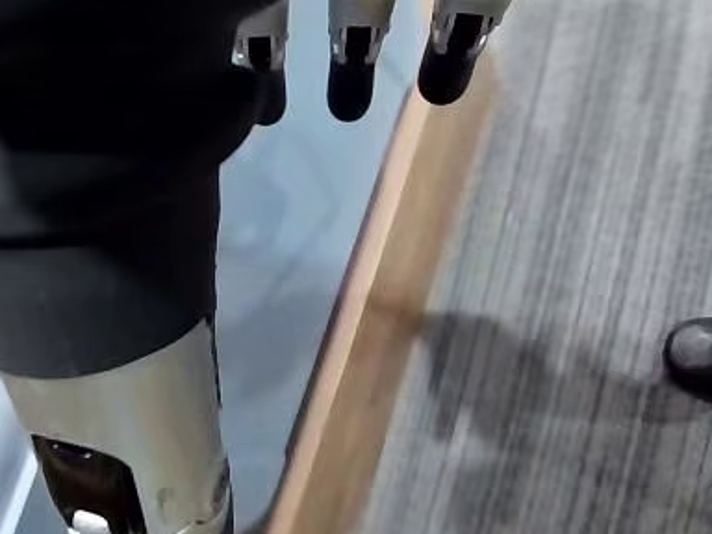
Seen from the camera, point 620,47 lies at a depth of 0.61 meters.
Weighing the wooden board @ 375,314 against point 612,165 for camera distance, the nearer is the wooden board @ 375,314.
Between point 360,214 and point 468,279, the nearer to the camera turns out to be point 360,214.
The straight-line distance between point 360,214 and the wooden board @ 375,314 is 0.09 meters.
